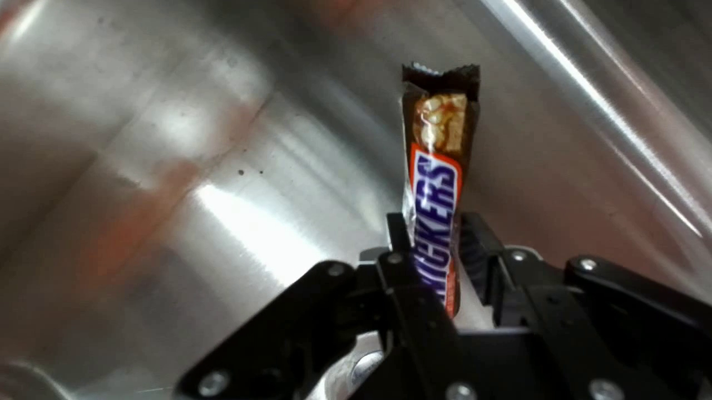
The range from the camera to point (48,348) is 23.1 cm.
The direct distance between point (691,138) and point (240,97) works out to 18.6 cm.
The distance between the lens and point (414,52) is 17.7 cm.
Point (691,138) appears at a camera distance of 15.5 cm.
Comparing point (580,380) and point (165,156), the more distant object is point (165,156).
